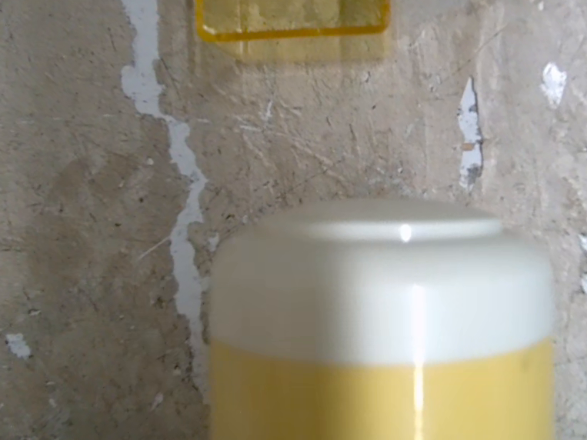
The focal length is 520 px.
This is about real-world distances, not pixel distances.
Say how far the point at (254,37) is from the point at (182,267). 63 mm
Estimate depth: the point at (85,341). 160 mm
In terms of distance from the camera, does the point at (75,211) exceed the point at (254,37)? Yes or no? Yes
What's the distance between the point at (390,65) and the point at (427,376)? 97 mm
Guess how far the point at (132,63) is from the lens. 154 mm
